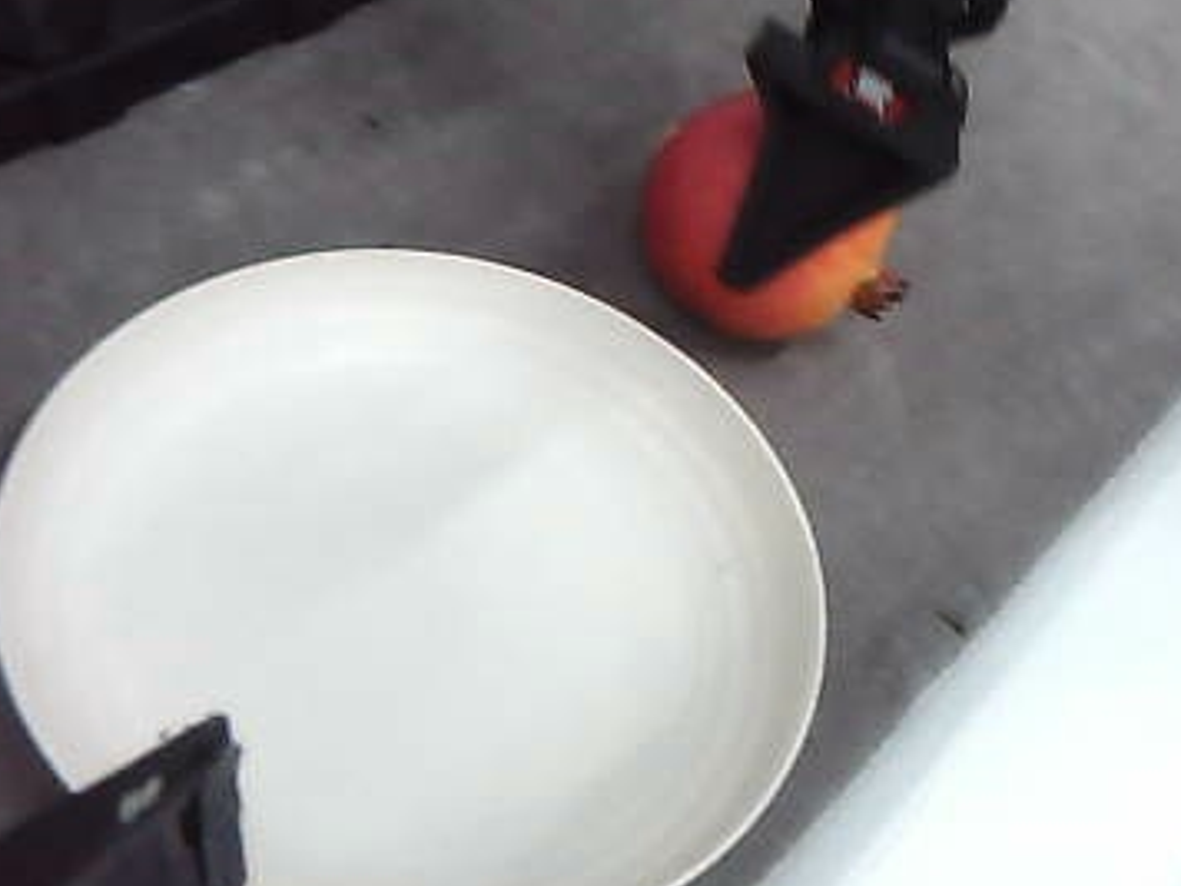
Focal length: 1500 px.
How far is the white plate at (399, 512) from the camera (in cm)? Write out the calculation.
Actual size: about 20.2 cm
Edge pixels: (87, 356), (739, 836)
Size in pixels = sqrt((739 - 87)^2 + (836 - 356)^2) = 810 px
Depth = focal length * actual size / size in pixels = 1500 * 20.2 / 810 = 37.4 cm
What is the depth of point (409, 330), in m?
0.438
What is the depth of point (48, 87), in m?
0.439
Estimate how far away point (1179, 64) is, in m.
0.708
